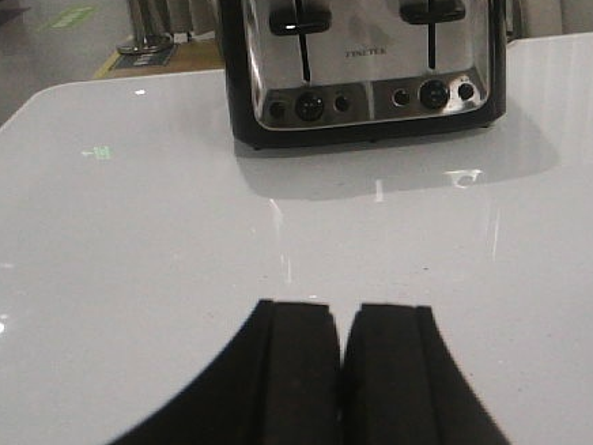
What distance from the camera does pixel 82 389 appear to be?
15.01 inches

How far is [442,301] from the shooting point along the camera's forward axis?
0.410m

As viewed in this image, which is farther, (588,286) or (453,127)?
(453,127)

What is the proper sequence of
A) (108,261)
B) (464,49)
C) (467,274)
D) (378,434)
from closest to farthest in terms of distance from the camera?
1. (378,434)
2. (467,274)
3. (108,261)
4. (464,49)

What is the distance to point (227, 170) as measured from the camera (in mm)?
614

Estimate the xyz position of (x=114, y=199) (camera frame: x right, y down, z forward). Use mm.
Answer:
(-156, -20, 589)

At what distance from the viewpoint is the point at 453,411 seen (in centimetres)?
8.5

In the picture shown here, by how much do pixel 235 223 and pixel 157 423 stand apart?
0.448 m

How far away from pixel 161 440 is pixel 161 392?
30.8 cm

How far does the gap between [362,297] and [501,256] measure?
0.334 ft

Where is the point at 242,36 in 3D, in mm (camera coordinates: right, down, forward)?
(-46, -162, 579)

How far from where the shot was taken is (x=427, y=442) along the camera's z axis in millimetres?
79

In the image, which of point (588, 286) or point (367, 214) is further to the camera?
point (367, 214)

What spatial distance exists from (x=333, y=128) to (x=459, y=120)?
117 mm

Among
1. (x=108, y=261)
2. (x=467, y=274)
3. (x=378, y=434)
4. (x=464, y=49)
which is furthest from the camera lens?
(x=464, y=49)

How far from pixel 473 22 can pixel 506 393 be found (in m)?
0.358

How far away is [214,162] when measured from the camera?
0.636 m

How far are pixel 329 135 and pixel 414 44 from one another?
0.366 ft

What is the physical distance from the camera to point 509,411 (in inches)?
12.93

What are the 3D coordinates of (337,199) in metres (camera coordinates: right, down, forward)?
(0.034, -0.019, 0.544)

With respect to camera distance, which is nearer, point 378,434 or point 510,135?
point 378,434

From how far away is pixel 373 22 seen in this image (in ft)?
1.886

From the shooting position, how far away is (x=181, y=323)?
42.3 centimetres
